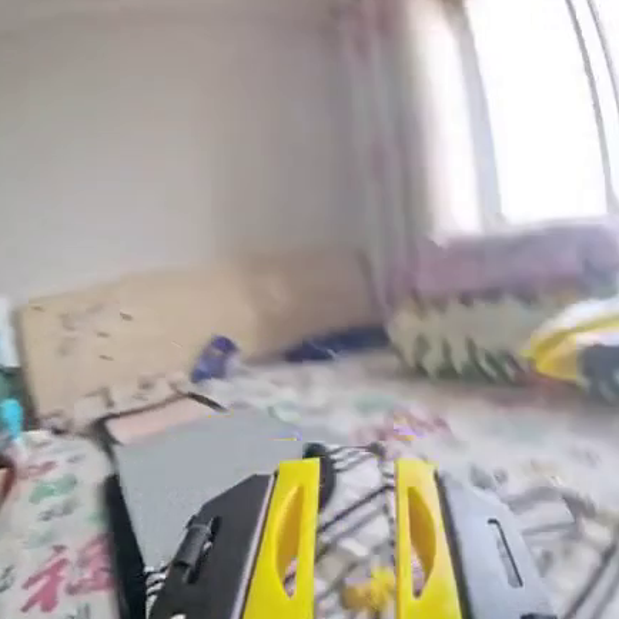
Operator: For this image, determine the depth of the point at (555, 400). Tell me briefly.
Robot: Roughly 0.95 m from the viewpoint.
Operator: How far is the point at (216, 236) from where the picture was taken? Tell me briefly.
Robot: It's 2.38 m away.
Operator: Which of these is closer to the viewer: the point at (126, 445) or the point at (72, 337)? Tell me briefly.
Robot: The closer one is the point at (126, 445).
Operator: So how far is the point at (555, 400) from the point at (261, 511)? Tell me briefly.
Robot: Straight line: 1.11 m.
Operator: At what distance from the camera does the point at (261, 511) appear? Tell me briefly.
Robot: I'd estimate 0.09 m.
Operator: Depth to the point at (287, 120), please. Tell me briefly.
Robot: Somewhere near 2.59 m.
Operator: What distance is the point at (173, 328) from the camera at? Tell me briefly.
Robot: 2.16 m, roughly.
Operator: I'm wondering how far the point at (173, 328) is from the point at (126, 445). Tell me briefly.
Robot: About 1.05 m.
